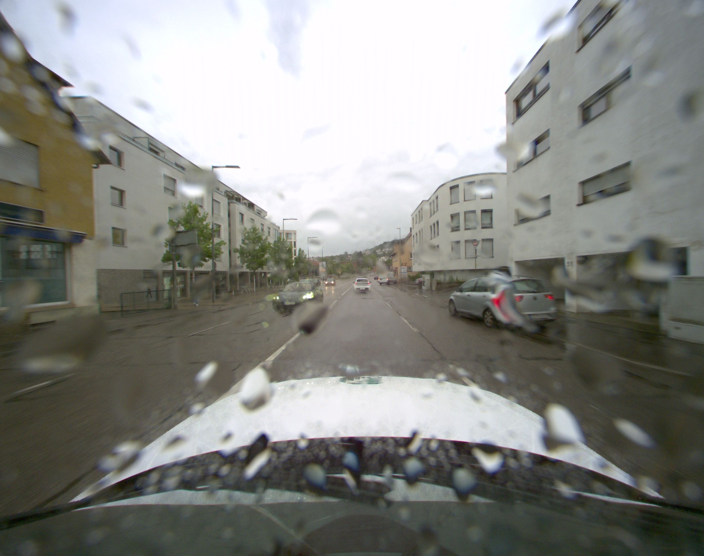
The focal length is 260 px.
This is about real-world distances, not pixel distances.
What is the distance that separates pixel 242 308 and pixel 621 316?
1659 cm

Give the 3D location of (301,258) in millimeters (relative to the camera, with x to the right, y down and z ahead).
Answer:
(-12765, -4070, 60409)

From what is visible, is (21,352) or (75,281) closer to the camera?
(21,352)

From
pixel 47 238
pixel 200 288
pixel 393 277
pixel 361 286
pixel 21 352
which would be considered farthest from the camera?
pixel 393 277

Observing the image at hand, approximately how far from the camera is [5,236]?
26.7 ft

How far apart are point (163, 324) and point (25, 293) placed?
3.69 m

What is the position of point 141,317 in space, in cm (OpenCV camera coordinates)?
(-996, 187, 1216)

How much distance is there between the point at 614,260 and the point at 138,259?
30.4m

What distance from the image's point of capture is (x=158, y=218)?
24.2 m

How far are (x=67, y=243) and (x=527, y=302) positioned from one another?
15.8 m

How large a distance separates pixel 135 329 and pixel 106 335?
0.99 metres

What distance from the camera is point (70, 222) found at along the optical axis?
9836 mm

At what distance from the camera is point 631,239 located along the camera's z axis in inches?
315

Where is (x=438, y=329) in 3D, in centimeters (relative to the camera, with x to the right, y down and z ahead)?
(235, 151, 758)

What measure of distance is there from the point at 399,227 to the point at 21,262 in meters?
43.0

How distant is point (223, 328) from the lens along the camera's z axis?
28.3 feet

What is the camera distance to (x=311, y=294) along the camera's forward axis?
519 inches

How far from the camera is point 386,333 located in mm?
7046

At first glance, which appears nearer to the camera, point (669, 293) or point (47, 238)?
point (669, 293)

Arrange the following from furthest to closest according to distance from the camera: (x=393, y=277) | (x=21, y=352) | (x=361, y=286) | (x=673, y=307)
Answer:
(x=393, y=277), (x=361, y=286), (x=21, y=352), (x=673, y=307)

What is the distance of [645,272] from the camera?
37.6 ft

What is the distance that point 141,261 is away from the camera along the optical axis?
72.7 ft
